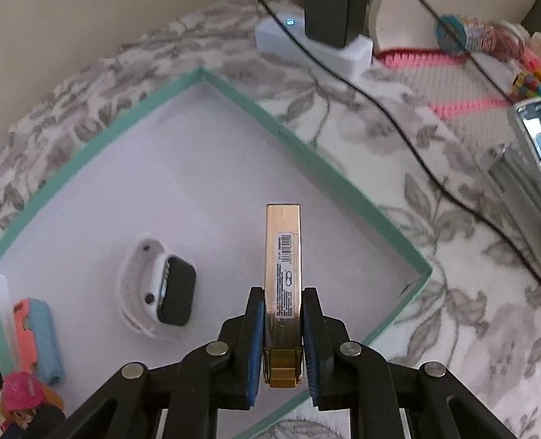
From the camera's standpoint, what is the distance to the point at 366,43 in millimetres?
208

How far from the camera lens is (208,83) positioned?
214 mm

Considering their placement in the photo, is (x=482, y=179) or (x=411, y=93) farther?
(x=411, y=93)

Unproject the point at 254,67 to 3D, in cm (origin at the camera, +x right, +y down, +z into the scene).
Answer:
(-1.7, -14.8, 24.3)

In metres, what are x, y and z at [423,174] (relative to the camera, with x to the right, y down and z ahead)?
(0.109, -0.033, 0.176)

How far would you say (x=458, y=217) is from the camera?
0.16 meters

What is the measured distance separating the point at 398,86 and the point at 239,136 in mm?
155

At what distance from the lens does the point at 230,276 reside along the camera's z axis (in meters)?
0.16

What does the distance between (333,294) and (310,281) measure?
0.049 feet

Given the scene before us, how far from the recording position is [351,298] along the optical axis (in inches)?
5.79

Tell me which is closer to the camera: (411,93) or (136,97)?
(411,93)

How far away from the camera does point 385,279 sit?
149 millimetres

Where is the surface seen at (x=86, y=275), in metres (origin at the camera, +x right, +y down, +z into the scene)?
(-0.138, 0.041, 0.171)

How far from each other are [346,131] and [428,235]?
3.83 inches

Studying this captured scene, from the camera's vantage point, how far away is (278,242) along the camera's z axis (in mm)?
117

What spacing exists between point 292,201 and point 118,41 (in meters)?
0.43

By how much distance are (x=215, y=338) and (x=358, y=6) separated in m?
0.26

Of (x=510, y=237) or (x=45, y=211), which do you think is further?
(x=45, y=211)

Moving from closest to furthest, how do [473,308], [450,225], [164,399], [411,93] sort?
[164,399], [473,308], [450,225], [411,93]

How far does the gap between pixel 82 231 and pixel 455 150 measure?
30.7cm

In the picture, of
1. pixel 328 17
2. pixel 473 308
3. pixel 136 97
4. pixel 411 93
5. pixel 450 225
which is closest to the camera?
pixel 473 308

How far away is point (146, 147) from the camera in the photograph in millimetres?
212

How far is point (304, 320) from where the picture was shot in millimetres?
102
